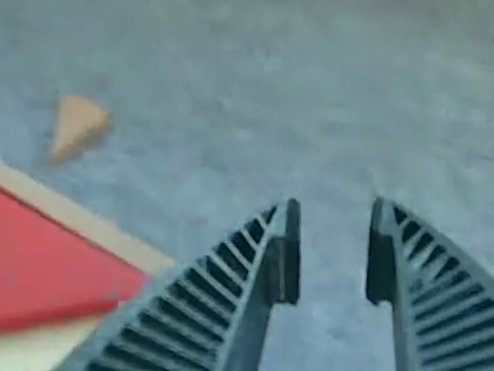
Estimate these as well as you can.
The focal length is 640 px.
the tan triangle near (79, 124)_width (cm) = 2.1
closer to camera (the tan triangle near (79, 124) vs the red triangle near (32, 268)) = red triangle
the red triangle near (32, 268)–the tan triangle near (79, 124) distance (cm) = 8.1
